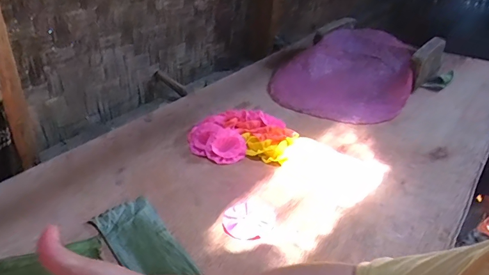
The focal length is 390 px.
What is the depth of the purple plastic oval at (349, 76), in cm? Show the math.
Endpoints: (269, 80), (413, 79)
Actual size ~ 37.9 cm
Apparent size = sqrt((413 - 269)**2 + (80 - 79)**2) = 144 px
Depth = focal length * actual size / apparent size = 390 * 37.9 / 144 = 102.6 cm
